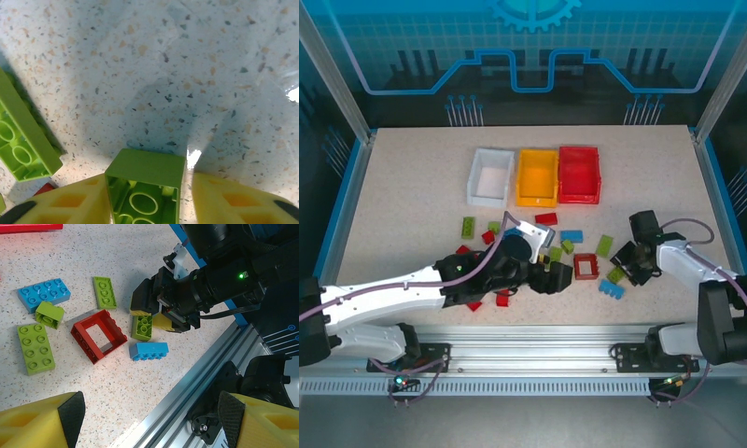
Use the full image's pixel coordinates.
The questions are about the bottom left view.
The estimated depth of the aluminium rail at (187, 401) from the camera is 34.9 cm.
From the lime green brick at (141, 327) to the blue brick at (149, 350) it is 4.8 cm.
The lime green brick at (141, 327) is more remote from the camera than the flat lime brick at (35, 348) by 9.7 cm.
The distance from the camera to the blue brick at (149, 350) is 30.8 cm.
